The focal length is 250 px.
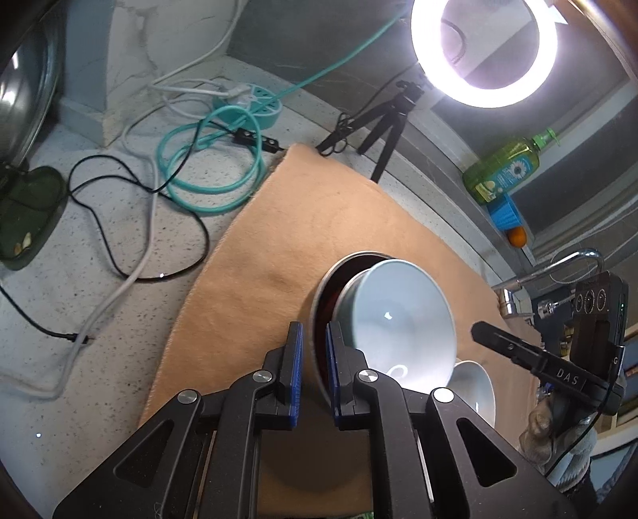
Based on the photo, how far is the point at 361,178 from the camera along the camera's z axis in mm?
350

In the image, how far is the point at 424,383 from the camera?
0.152m

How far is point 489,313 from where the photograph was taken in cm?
41.3

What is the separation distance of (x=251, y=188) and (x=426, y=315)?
245 millimetres

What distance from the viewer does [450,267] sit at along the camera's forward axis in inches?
15.32

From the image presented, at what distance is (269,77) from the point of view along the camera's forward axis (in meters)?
0.364

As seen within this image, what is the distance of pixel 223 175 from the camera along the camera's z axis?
28.1cm

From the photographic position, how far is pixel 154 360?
17.1 centimetres

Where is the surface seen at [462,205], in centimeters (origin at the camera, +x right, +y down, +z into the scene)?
(34.7, -14.0, 48.9)

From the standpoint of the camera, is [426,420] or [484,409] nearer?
[426,420]

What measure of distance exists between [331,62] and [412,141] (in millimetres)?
225

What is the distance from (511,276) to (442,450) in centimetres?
80.6

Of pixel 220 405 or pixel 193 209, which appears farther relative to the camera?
pixel 193 209

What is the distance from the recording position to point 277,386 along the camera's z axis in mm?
77

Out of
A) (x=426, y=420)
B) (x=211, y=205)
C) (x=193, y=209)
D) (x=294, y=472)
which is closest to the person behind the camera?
(x=426, y=420)

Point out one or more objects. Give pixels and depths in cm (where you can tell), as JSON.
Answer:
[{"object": "faucet", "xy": [574, 260]}, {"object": "metal bowl", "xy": [330, 276]}, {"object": "tan cloth", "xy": [279, 240], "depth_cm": 24.1}, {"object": "tripod", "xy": [392, 142], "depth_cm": 31.6}, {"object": "ring light", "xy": [482, 52]}, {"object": "pale blue bowl", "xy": [398, 319], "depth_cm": 17.5}]

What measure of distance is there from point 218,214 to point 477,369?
37.6cm

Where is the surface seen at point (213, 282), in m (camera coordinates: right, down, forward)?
(-0.085, 0.014, 0.192)
